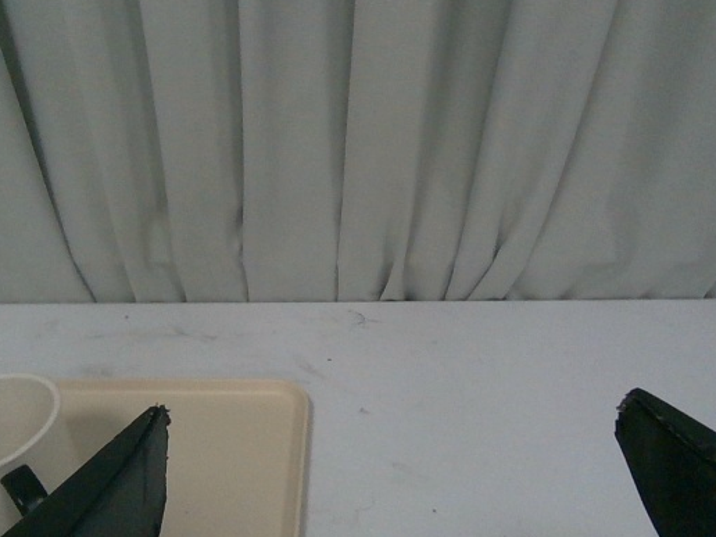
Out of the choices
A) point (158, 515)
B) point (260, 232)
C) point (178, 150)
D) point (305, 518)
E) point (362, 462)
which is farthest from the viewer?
point (260, 232)

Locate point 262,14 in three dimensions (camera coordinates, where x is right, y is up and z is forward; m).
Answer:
(-0.074, 0.197, 0.430)

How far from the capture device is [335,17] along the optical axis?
449 mm

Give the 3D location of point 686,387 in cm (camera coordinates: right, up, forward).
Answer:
(29.5, -10.8, 50.8)

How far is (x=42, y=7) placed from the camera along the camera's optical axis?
44.0cm

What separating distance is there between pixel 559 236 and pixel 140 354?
0.440 metres

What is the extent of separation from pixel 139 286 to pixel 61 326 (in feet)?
0.302

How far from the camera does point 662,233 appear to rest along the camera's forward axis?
1.898 ft

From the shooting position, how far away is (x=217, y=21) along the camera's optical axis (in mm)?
438

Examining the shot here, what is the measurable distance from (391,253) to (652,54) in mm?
287

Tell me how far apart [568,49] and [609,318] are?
29.1 cm

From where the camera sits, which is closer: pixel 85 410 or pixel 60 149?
pixel 85 410

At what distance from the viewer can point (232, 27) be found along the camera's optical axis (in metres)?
0.446

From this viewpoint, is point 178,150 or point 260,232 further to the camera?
point 260,232

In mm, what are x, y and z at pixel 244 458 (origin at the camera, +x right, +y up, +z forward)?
(-88, -148, 420)

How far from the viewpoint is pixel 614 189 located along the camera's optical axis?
1.807 ft

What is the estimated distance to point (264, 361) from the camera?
531 mm

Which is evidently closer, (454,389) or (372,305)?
(454,389)

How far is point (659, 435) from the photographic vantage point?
0.089 metres

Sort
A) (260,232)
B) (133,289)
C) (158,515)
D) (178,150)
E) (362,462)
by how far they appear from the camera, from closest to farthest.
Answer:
(158,515), (362,462), (178,150), (260,232), (133,289)

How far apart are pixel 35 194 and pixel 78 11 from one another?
18.9cm

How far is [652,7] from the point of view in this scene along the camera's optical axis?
46.0 centimetres

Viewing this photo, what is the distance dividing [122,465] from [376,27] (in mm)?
429
